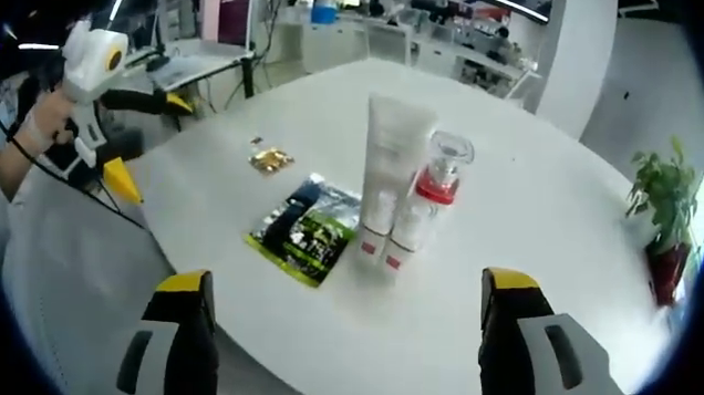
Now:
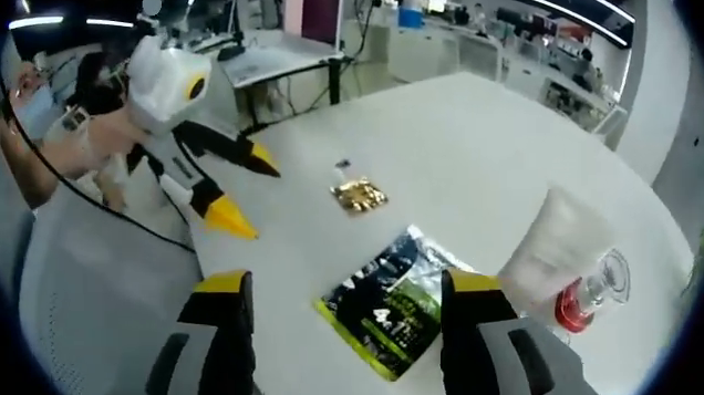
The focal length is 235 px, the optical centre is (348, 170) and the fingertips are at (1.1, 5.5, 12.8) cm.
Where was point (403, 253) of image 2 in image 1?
[308, 193]
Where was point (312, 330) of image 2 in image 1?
[244, 257]
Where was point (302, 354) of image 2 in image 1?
[241, 278]
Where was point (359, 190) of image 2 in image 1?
[270, 157]
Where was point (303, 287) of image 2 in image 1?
[232, 227]
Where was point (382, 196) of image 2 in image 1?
[289, 158]
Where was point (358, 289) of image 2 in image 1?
[276, 223]
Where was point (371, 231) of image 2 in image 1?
[281, 183]
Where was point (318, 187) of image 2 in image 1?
[236, 159]
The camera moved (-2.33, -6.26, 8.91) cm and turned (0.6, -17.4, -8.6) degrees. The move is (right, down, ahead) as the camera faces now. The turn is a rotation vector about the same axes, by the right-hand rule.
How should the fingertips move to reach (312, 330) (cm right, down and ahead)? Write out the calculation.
In image 1: (244, 257)
Lens distortion: too large to triangulate
Estimated depth ≈ 19.5 cm
Right of the camera ≈ -3.6 cm
Down from the camera ≈ 16.1 cm
Offset = (right, down, depth) − fingertips = (-3.6, 16.1, 19.5) − (1.1, 5.5, 12.8) = (-4.7, 10.6, 6.7) cm
Is that point where the fingertips would close? no
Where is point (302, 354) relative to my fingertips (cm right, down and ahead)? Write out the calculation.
In image 1: (241, 278)
Lens distortion: too large to triangulate
Estimated depth ≈ 17.3 cm
Right of the camera ≈ -4.4 cm
Down from the camera ≈ 17.9 cm
Offset = (right, down, depth) − fingertips = (-4.4, 17.9, 17.3) − (1.1, 5.5, 12.8) = (-5.5, 12.4, 4.5) cm
Is that point where the fingertips would close? no
